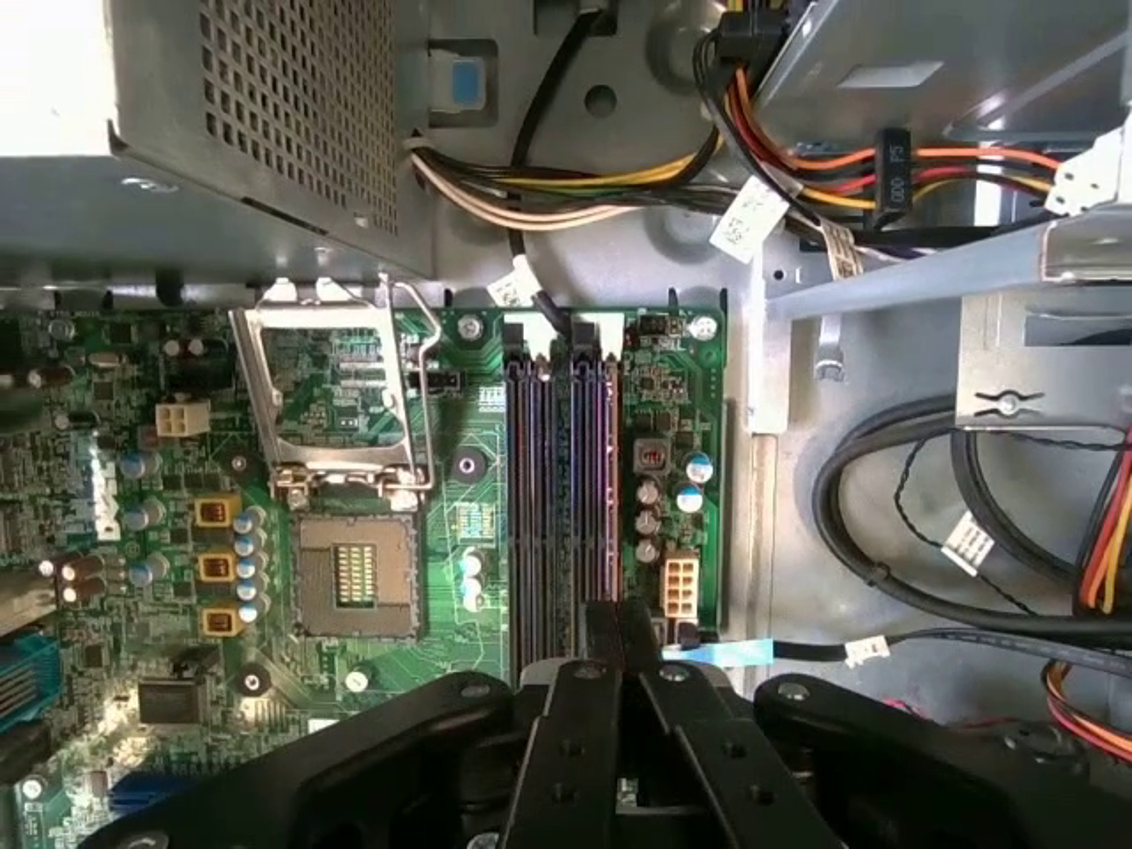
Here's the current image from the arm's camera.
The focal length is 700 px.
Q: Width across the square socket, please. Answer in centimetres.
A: I'd say 4.0 cm.
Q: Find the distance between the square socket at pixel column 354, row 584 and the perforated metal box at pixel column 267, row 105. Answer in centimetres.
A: That's roughly 15.8 cm.
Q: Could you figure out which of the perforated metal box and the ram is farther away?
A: The ram, I'd say.
